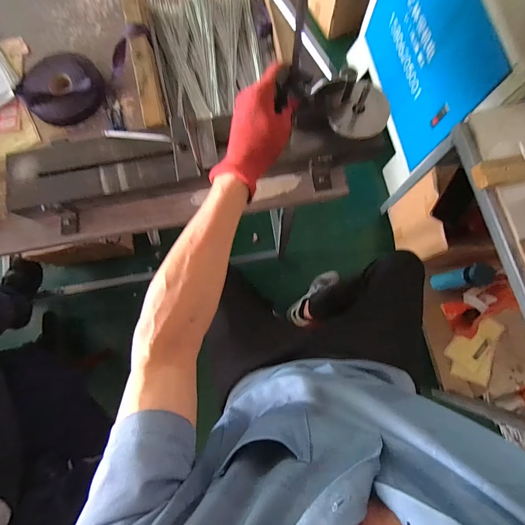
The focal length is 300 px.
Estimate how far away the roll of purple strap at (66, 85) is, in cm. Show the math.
Edge pixels: (32, 113), (94, 63)
Real span ≈ 14.0 cm
Span in pixels = sqrt((94 - 32)^2 + (113 - 63)^2) = 80 px
Distance from the camera = focal length * real span / span in pixels = 300 * 14.0 / 80 = 52.5 cm
